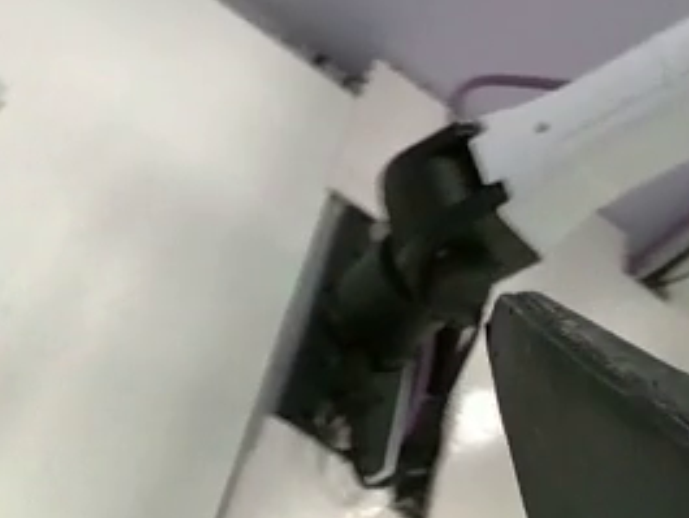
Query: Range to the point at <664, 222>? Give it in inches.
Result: About 35.4 in from the camera.
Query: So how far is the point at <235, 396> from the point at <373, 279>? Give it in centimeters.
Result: That's roughly 10.9 cm.
